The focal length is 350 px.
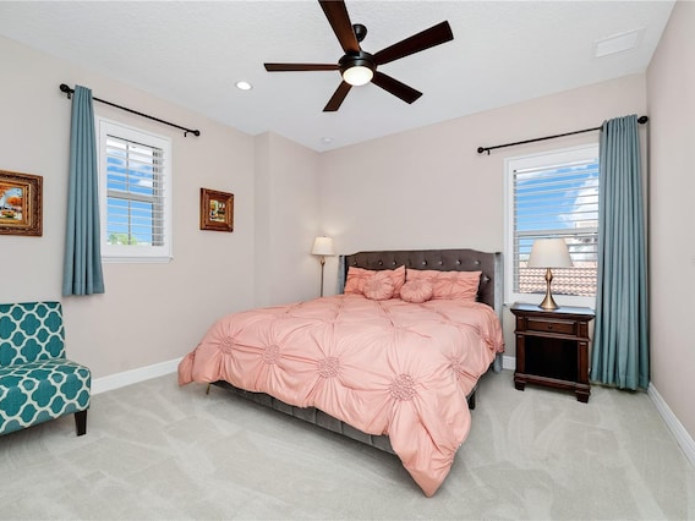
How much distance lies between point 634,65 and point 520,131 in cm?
98

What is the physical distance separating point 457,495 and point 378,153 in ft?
13.0

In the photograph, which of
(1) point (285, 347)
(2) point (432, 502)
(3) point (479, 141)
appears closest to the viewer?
(2) point (432, 502)

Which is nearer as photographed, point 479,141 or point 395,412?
point 395,412

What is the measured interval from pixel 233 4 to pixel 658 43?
3.14 metres

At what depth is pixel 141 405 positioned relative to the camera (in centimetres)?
275

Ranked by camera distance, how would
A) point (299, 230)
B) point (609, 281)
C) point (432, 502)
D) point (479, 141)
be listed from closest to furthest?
point (432, 502), point (609, 281), point (479, 141), point (299, 230)

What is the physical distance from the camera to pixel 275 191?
14.6 feet

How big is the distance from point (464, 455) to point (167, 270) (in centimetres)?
318

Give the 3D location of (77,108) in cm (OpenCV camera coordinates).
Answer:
(-223, -126, 283)

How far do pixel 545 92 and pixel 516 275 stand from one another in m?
1.86

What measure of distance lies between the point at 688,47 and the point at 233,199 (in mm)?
4082

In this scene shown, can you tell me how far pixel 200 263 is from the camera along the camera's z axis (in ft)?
12.9

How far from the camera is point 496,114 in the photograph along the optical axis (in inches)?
150

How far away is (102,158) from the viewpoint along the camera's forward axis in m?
3.09

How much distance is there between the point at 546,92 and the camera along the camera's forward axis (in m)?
3.46

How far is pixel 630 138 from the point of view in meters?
3.01

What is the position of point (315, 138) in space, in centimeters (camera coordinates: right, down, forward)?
(-44, -165, 470)

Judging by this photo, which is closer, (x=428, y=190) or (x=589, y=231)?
(x=589, y=231)

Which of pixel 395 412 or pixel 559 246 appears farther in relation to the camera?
pixel 559 246

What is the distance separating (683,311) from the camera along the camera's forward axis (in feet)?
7.21

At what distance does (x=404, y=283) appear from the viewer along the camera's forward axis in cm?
402

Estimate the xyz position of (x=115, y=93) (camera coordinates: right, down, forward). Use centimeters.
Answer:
(-214, -154, 317)
